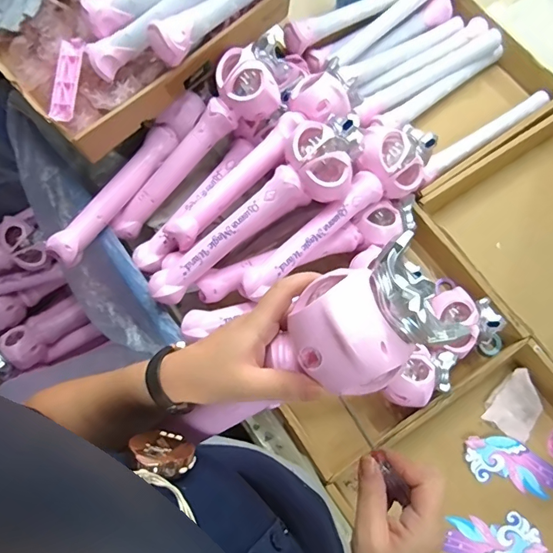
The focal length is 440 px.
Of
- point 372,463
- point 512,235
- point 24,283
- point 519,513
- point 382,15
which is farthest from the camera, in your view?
point 24,283

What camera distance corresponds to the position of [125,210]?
27.60 inches

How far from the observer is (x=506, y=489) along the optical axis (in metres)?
0.617

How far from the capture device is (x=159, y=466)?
11.02 inches

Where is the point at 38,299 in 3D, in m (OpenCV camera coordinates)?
(-0.536, 0.056, 1.005)

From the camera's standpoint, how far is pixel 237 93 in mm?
662

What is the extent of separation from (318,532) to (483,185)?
2.171ft

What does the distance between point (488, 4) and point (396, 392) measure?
0.840 m

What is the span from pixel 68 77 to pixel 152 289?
30.6cm

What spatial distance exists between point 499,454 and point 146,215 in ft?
2.154

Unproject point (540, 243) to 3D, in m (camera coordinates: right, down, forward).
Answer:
(0.439, -0.051, 0.741)

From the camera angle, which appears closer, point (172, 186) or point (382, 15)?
point (172, 186)

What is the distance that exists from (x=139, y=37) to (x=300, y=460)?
635 mm

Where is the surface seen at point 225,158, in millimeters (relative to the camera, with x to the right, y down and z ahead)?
(-81, -181, 731)

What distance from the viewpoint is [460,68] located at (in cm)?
85.5

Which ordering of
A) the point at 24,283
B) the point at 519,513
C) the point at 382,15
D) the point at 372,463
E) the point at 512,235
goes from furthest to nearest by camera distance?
the point at 24,283 → the point at 382,15 → the point at 512,235 → the point at 519,513 → the point at 372,463

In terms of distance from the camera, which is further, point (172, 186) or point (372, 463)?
point (172, 186)

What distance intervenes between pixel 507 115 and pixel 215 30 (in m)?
0.524

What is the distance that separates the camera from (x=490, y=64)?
87.9cm

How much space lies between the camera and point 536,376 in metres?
0.668

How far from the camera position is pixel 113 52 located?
639 mm

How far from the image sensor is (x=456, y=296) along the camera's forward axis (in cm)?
65.2

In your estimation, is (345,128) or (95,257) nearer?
(345,128)
